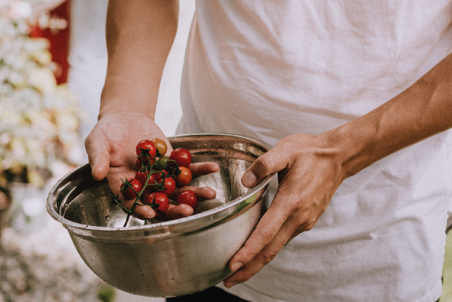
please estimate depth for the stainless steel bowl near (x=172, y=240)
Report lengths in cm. 85.7 cm
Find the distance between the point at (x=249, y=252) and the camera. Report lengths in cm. 89.6 cm
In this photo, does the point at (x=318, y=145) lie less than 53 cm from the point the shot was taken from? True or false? false
